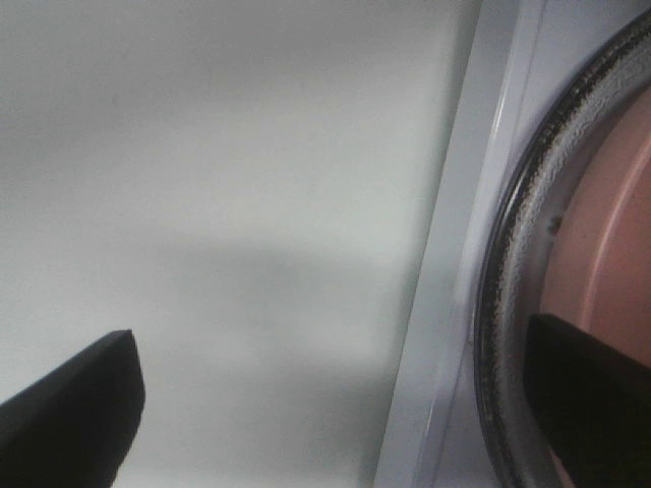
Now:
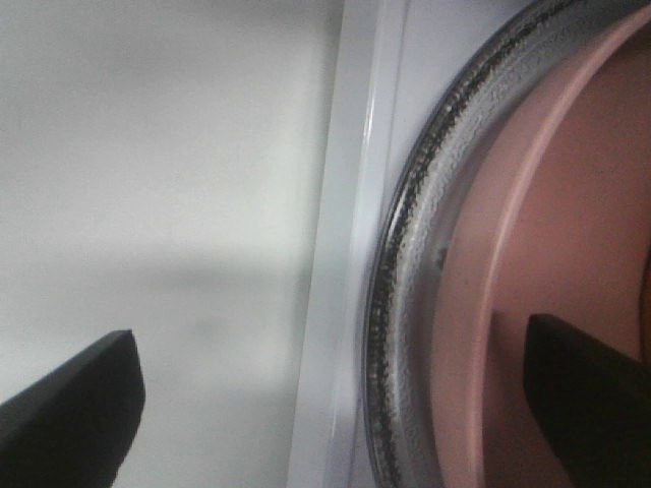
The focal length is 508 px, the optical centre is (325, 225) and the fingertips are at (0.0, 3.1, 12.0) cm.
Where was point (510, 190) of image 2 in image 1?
[631, 161]
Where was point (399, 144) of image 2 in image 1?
[526, 121]
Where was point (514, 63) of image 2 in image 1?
[640, 54]
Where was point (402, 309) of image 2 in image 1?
[514, 273]
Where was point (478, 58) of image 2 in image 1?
[608, 47]
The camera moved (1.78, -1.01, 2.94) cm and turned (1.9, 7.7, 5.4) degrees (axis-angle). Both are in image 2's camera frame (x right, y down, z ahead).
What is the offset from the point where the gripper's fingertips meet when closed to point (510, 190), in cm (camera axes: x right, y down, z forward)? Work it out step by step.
Match in image 1: (631, 161)
Lens distortion: small
Corrected for the turn = (631, 161) rotated by (-1.9, -7.7, -5.4) degrees = (538, 158)
Parallax in y = 158 - 190 = -32 px
Pixels from centre = 158 - 225 = -67 px
Depth = (focal length · move down - pixels from centre · move ahead) / parallax = (508 · (-1.01) - (-67) · 2.94) / (-32) = (-513.08 - (-196.98)) / (-32) = -316.1 / (-32) = 9.9 cm
Right of the camera = (x - centre x) · depth / focal length = (510 - 325) · 9.9 / 508 = 3.6 cm
Down from the camera = (y - centre y) · depth / focal length = (190 - 225) · 9.9 / 508 = -0.7 cm
From the fingertips = (right, down, depth) - fingertips = (3.6, -0.7, 9.9) - (0.0, 3.1, 12.0) = (3.6, -3.8, -2.1) cm
Is that point where the fingertips would close? no
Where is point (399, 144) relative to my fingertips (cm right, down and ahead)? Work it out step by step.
Match in image 1: (526, 121)
Lens distortion: small
Corrected for the turn = (526, 121) rotated by (-1.9, -7.7, -5.4) degrees = (440, 128)
Parallax in x = 440 - 399 = 41 px
Pixels from centre = 440 - 325 = 115 px
Depth = (focal length · move right - pixels from centre · move ahead) / parallax = (508 · 1.78 - 115 · 2.94) / 41 = (904.24 - 338.1) / 41 = 566.14 / 41 = 13.8 cm
Right of the camera = (x - centre x) · depth / focal length = (399 - 325) · 13.8 / 508 = 2.0 cm
Down from the camera = (y - centre y) · depth / focal length = (144 - 225) · 13.8 / 508 = -2.2 cm
From the fingertips = (right, down, depth) - fingertips = (2.0, -2.2, 13.8) - (0.0, 3.1, 12.0) = (2.0, -5.3, 1.8) cm
Is that point where the fingertips would close? no
